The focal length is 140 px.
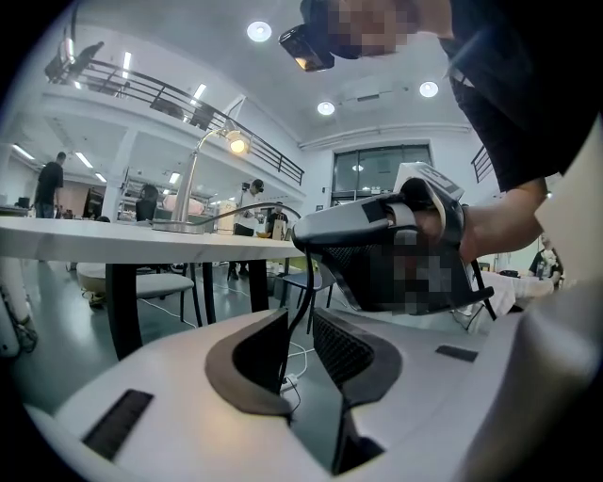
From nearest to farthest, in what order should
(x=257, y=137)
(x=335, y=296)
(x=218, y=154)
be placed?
(x=335, y=296) < (x=218, y=154) < (x=257, y=137)

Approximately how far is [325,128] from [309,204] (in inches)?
123.35

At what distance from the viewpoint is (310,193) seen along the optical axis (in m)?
5.342

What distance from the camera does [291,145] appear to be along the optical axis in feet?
15.969

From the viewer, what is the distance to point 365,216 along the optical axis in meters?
0.109

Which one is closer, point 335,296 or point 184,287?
point 184,287

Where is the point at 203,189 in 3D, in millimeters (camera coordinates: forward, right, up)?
(2572, -2083, 1094)

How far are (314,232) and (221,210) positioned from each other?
0.699m

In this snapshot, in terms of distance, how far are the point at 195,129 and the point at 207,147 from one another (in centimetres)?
45.5

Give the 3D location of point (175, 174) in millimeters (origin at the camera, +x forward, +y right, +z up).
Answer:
(3018, -3538, 1879)

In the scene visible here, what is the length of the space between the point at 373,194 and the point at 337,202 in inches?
50.63

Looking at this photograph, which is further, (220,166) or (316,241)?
(220,166)

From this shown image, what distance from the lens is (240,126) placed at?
3000 mm

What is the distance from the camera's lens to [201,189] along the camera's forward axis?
2.540 metres

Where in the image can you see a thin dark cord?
[309, 282]

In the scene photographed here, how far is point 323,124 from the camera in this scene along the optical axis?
4.570 m

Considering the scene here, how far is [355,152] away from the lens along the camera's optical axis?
185.44 inches

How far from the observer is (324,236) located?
0.115 m
